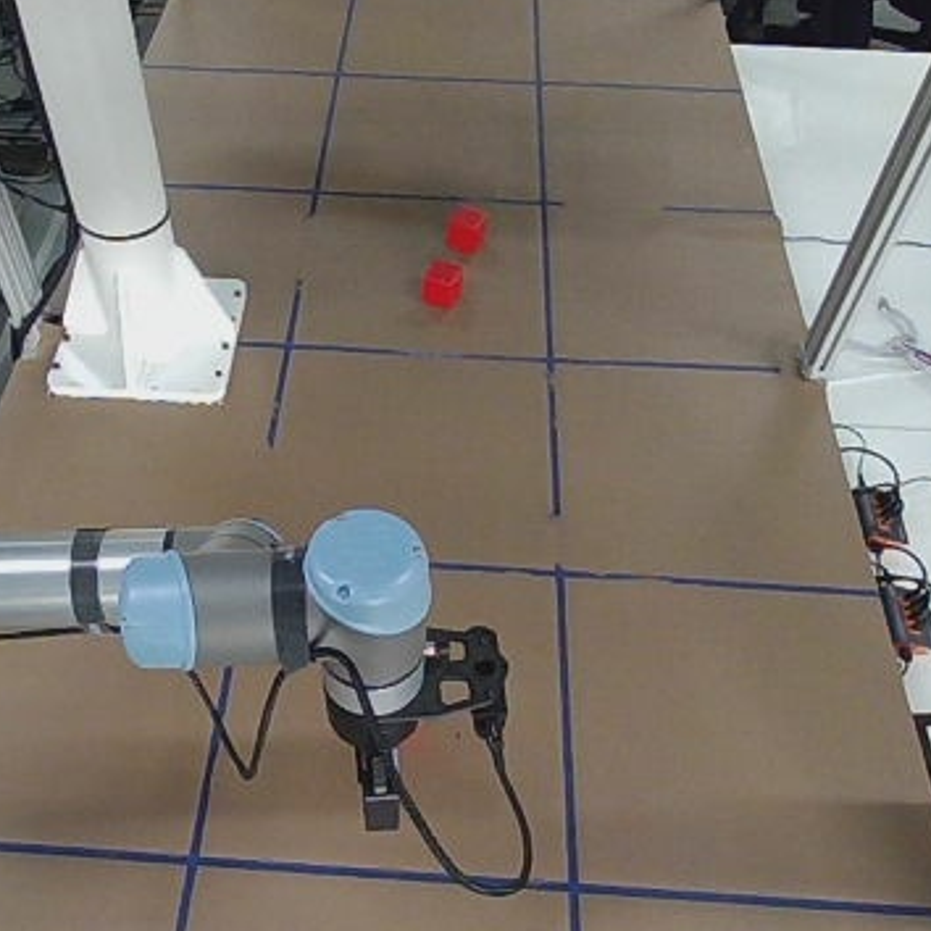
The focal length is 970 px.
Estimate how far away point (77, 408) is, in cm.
140.8
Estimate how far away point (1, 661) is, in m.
1.16
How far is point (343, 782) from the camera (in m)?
1.07
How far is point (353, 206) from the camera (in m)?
1.70
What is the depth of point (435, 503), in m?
1.30
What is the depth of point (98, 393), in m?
1.41
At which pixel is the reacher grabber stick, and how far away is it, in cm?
(911, 343), 164.8 cm
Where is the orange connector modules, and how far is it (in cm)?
(906, 600), 129.2 cm
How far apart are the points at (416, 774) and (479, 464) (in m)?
0.47
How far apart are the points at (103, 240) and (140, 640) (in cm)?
87.4
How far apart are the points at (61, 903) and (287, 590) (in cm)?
58.3
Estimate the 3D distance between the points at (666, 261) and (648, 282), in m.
0.07
